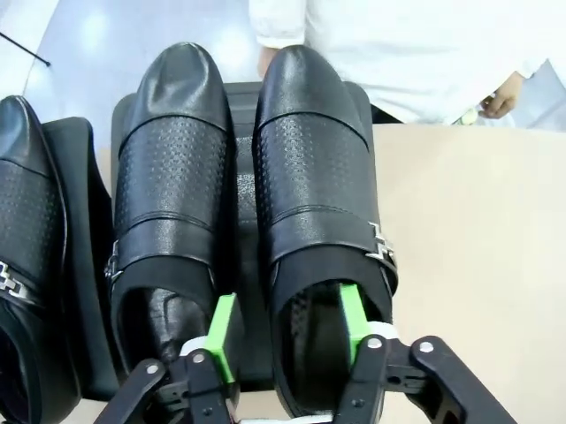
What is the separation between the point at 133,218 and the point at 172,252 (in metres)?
0.032

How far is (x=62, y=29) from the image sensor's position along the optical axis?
130.7cm

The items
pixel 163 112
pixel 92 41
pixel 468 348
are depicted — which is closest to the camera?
pixel 163 112

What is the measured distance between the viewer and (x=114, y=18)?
1329 mm

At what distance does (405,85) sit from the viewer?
1.289 ft

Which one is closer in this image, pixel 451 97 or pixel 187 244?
pixel 187 244

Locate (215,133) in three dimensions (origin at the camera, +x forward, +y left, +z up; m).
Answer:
(0.185, 0.042, 0.050)

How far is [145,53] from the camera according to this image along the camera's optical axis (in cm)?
128.3

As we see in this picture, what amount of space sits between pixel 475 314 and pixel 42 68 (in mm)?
2040

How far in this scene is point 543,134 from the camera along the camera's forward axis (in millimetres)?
404

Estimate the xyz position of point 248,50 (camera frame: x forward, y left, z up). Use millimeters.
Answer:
(1304, 167, 752)

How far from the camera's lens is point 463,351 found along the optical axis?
0.319 meters

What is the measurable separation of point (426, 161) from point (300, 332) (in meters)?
0.319

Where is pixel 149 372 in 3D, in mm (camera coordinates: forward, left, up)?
(89, 45, -50)

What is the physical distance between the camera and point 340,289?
0.117 meters

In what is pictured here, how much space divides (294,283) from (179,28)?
162.9 centimetres

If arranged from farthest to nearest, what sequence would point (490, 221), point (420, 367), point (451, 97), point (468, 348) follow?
point (451, 97)
point (490, 221)
point (468, 348)
point (420, 367)

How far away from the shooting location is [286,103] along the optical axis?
174mm

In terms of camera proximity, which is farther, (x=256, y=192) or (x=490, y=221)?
(x=490, y=221)

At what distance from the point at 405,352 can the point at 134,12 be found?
6.239 feet

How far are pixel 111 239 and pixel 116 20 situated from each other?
170.8 cm

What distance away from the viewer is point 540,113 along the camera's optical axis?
4.493 ft

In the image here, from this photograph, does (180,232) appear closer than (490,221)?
Yes
